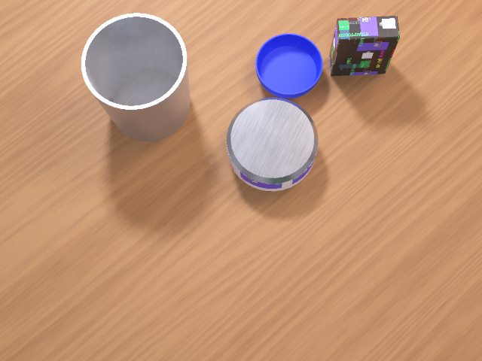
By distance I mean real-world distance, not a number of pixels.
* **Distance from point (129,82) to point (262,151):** 15.8cm
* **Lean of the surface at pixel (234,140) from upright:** 88°
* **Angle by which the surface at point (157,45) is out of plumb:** 4°
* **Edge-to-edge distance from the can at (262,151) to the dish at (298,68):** 0.8cm
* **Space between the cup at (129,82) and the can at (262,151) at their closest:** 4.5cm
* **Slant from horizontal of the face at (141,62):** 86°
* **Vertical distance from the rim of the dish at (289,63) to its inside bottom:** 1.8cm
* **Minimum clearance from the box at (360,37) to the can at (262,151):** 5.5cm
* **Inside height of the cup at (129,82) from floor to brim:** 9.2cm
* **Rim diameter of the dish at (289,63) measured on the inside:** 6.2cm
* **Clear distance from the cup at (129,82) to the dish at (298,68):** 6.7cm
